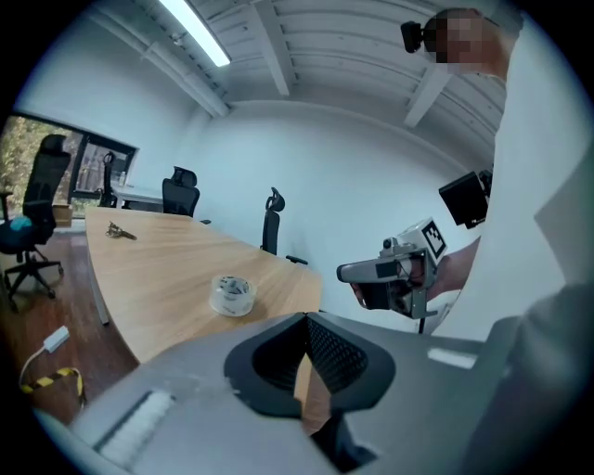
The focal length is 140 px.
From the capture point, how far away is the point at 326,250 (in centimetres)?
154.5

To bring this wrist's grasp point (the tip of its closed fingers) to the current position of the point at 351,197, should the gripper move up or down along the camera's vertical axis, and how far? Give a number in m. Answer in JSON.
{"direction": "up", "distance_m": 0.528}

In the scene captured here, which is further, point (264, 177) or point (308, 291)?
point (264, 177)

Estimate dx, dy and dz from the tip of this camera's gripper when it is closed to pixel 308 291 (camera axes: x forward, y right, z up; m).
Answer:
(0.418, 0.024, -0.149)

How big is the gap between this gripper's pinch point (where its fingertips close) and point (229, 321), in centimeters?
23.3

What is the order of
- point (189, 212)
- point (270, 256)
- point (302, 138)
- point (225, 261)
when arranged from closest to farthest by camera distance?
point (225, 261) < point (270, 256) < point (189, 212) < point (302, 138)

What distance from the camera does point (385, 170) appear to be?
4.492 ft

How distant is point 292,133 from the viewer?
1531mm

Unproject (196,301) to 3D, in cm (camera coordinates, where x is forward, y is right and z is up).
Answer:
(25.0, -22.7, -13.6)

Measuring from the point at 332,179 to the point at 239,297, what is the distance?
5.041ft

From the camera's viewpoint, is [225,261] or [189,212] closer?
[225,261]

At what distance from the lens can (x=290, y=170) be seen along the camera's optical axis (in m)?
1.565

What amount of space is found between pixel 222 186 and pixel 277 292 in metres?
1.887

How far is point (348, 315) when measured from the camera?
5.004ft

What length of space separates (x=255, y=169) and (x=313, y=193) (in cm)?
82.0

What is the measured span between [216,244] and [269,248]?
0.426 m

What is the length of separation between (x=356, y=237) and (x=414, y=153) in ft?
4.298

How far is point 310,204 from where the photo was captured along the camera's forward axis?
1.546 metres

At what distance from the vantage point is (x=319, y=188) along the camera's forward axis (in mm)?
1518

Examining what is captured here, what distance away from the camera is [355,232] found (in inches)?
58.19

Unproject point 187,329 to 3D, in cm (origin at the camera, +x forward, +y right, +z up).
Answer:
(17.7, -19.4, -15.4)

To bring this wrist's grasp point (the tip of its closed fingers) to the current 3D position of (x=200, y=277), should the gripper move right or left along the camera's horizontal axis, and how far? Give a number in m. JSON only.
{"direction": "left", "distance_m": 0.291}

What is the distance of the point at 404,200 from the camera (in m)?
1.355

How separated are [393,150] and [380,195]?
2.017ft

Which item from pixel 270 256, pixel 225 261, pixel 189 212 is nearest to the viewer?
pixel 225 261

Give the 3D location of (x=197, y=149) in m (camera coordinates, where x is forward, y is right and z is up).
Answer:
(1.809, -1.741, 1.526)
